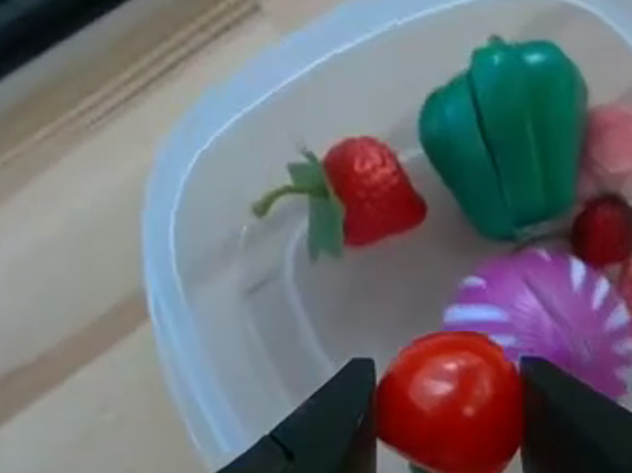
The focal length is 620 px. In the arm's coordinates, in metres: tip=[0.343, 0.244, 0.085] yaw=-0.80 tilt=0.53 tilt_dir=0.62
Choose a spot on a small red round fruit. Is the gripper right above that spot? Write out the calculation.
Small red round fruit: pixel (449, 407)
Where the gripper would land: (458, 390)
Offset right in the image ~ -0.005 m
Offset up in the image ~ -0.002 m
Image right, in the arm's axes = (cos(yaw), sin(yaw)) = (cos(-0.80), sin(-0.80)) = (0.697, -0.717)
Image up, in the arm's axes = (-sin(yaw), cos(yaw)) = (0.717, 0.697)
Move = offset right * image right + offset up * image up = -0.005 * (0.697, -0.717) + (-0.002) * (0.717, 0.697) = (-0.005, 0.002) m
New position = tip + move = (0.343, 0.244) + (-0.005, 0.002) = (0.338, 0.246) m
Length of the move = sqrt((-0.005)**2 + 0.002**2) = 0.005 m
Lined up (within 0.02 m)? 0.005 < 0.02, so yes
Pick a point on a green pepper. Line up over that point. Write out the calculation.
Green pepper: pixel (509, 127)
Where the gripper would land: (458, 390)
Offset right in the image ~ 0.022 m
Offset up in the image ~ 0.070 m
Image right, in the arm's axes = (cos(yaw), sin(yaw)) = (cos(-0.80), sin(-0.80)) = (0.697, -0.717)
Image up, in the arm's axes = (-sin(yaw), cos(yaw)) = (0.717, 0.697)
Move = offset right * image right + offset up * image up = 0.022 * (0.697, -0.717) + 0.070 * (0.717, 0.697) = (0.066, 0.033) m
New position = tip + move = (0.343, 0.244) + (0.066, 0.033) = (0.409, 0.277) m
Length of the move = sqrt(0.066**2 + 0.033**2) = 0.074 m
Lined up before moving (within 0.02 m)? 0.074 >= 0.02, so no
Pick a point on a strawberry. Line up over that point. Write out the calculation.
Strawberry: pixel (364, 193)
Where the gripper would land: (458, 390)
Offset right in the image ~ -0.016 m
Offset up in the image ~ 0.055 m
Image right, in the arm's axes = (cos(yaw), sin(yaw)) = (cos(-0.80), sin(-0.80)) = (0.697, -0.717)
Image up, in the arm's axes = (-sin(yaw), cos(yaw)) = (0.717, 0.697)
Move = offset right * image right + offset up * image up = -0.016 * (0.697, -0.717) + 0.055 * (0.717, 0.697) = (0.028, 0.050) m
New position = tip + move = (0.343, 0.244) + (0.028, 0.050) = (0.371, 0.294) m
Length of the move = sqrt(0.028**2 + 0.050**2) = 0.057 m
Lined up before moving (within 0.02 m)? 0.057 >= 0.02, so no
